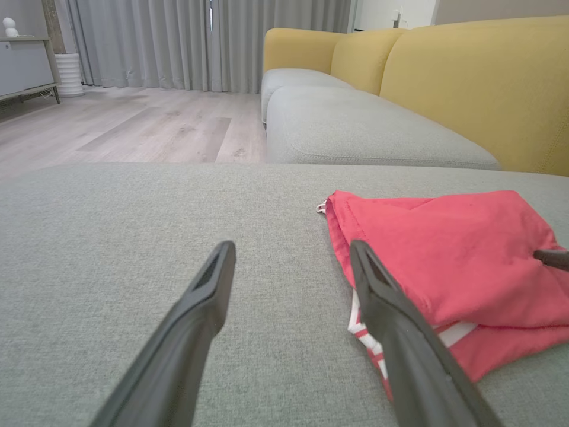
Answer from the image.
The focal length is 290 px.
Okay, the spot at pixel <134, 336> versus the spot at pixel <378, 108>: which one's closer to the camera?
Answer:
spot at pixel <134, 336>
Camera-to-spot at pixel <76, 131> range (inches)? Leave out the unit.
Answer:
70.9
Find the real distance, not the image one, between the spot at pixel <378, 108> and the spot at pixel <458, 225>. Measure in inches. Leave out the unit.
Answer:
36.1
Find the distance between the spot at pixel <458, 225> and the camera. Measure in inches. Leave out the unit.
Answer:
8.8
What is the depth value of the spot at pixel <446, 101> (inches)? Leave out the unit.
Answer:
39.8
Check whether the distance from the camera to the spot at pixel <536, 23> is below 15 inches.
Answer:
No.
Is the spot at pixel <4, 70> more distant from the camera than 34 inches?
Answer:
Yes.
